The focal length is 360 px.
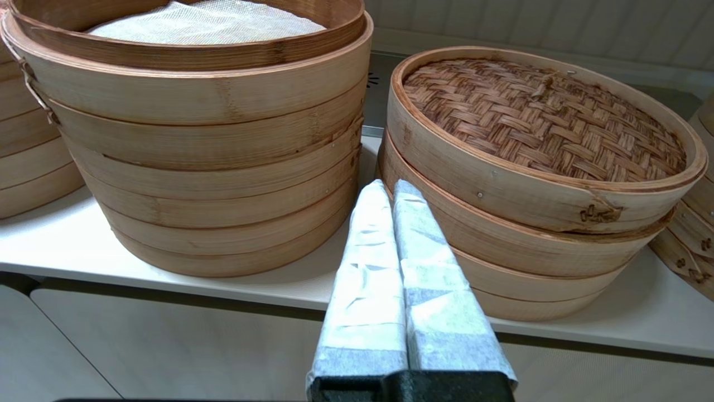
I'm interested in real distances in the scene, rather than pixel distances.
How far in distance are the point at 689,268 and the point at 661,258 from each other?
28 mm

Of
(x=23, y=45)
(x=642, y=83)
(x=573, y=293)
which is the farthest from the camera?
(x=642, y=83)

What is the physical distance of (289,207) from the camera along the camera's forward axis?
0.31 m

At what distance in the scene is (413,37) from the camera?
0.67m

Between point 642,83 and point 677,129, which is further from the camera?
point 642,83

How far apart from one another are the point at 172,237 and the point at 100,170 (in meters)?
0.07

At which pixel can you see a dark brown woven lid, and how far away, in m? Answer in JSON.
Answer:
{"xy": [544, 117], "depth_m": 0.319}

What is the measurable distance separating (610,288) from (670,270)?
0.09m

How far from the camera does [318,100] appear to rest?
0.26m

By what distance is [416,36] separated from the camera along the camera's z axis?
0.67m

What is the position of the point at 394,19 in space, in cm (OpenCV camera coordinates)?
(6.3, -32.9, 65.0)

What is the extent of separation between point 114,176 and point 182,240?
0.07 meters

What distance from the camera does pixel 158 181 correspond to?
0.846 ft

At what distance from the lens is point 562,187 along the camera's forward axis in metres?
0.24

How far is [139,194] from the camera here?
26.9 cm

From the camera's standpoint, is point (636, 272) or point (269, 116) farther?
point (636, 272)

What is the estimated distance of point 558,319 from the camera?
33.9cm

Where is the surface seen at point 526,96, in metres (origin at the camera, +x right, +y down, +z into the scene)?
(0.158, -0.099, 0.340)
